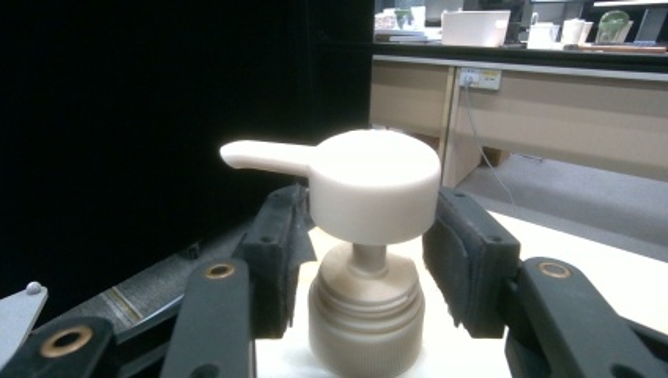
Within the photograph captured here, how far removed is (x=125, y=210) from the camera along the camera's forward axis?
116.3 cm

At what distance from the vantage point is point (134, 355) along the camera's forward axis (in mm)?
61

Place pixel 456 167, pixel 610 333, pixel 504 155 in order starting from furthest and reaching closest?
pixel 504 155 → pixel 456 167 → pixel 610 333

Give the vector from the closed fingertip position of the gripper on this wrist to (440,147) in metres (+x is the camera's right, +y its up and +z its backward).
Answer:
(0.525, 0.216, -1.606)

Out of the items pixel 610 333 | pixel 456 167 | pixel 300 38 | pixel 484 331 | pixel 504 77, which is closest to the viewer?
pixel 610 333

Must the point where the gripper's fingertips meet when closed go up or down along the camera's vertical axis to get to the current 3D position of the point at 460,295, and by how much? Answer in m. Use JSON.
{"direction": "down", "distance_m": 0.018}

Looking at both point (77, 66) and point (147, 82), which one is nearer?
point (77, 66)

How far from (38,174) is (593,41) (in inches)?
84.47

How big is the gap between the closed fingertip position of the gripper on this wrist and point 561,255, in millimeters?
410

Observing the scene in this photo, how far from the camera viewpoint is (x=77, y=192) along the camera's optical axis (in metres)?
1.03

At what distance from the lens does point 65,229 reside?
1.04 metres

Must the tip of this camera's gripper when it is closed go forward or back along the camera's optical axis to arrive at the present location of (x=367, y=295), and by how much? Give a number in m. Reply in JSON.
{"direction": "back", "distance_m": 0.024}

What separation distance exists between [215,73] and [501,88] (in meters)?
1.16

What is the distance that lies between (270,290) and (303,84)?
1364 mm

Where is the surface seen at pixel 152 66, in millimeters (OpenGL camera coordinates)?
(-562, 378, -1054)

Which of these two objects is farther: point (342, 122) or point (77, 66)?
point (342, 122)

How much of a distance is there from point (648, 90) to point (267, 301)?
1589 millimetres

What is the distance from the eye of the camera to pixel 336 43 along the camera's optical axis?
1.26 meters

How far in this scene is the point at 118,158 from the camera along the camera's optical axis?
1085 mm

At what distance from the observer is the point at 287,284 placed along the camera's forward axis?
3.00 inches

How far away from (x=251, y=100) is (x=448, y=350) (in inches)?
48.54

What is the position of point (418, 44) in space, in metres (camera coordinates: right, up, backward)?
(0.271, 0.463, -1.097)

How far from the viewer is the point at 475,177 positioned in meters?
2.06

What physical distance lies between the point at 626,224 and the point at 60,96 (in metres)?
2.27

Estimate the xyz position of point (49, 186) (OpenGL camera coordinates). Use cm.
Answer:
(-81.5, 0.6, -97.4)

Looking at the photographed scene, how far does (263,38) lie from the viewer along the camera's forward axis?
4.218 ft

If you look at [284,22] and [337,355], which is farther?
[284,22]
